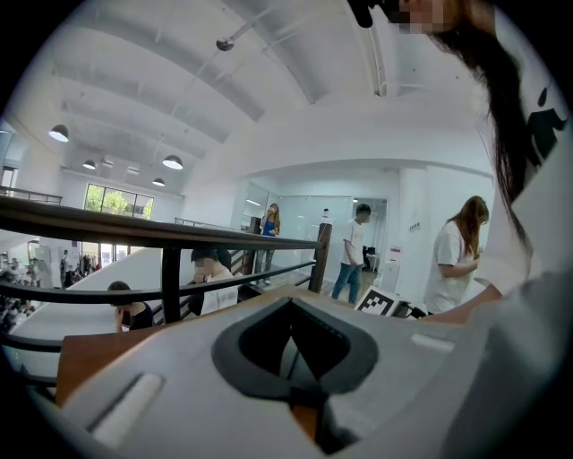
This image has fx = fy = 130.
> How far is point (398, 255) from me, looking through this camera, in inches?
Around 84.3 in.
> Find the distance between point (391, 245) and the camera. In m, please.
Around 2.256 m.
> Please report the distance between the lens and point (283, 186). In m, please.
Around 3.856 m.
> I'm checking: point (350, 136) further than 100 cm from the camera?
Yes.
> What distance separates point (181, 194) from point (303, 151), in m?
Around 4.307 m.
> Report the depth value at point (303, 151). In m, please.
Around 1.928 m.
